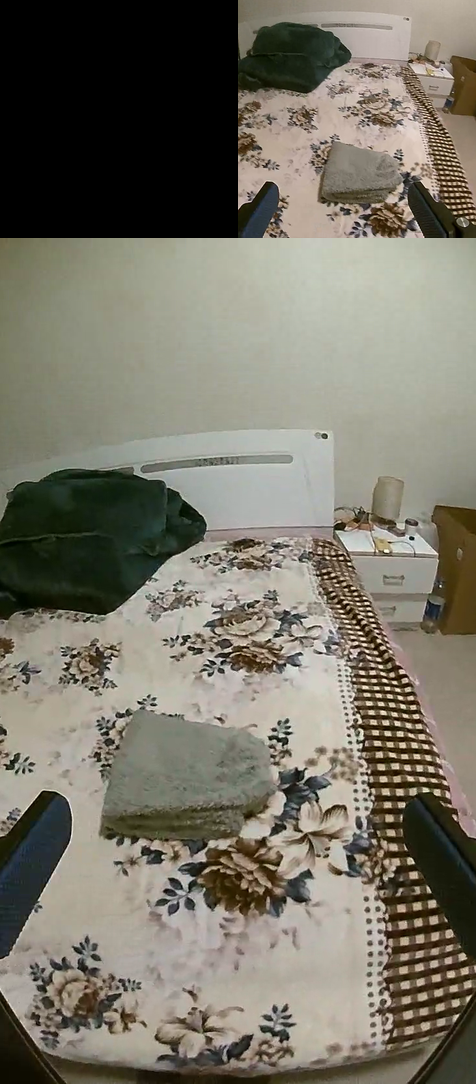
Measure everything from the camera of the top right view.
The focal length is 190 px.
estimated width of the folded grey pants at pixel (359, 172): 32 cm.
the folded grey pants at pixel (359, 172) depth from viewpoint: 71 cm.
